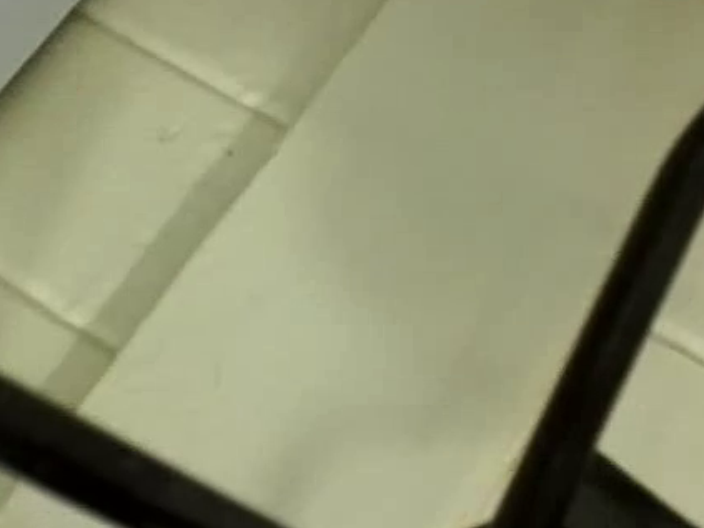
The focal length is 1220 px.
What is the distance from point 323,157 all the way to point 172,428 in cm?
8.7

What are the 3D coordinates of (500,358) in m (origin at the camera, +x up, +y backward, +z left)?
(-0.025, -0.318, -0.039)

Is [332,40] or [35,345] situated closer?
[35,345]

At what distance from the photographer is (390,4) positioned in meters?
0.361

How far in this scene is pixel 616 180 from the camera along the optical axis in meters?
0.338

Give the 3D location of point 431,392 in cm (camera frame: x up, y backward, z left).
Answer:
(-3.3, -31.5, -2.1)

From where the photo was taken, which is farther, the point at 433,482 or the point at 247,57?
the point at 247,57

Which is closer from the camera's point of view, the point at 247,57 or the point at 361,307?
the point at 361,307

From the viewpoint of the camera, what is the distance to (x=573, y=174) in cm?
33.9

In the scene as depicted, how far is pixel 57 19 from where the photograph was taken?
364mm

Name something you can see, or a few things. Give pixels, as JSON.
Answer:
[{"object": "grate bar", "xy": [648, 277]}]

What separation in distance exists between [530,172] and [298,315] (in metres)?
0.075

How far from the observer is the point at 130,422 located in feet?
1.026

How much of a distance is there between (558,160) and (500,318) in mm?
49

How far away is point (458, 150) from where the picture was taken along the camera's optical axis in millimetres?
342

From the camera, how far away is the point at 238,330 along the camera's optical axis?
0.322 metres

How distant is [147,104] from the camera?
362mm

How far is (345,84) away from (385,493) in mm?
118
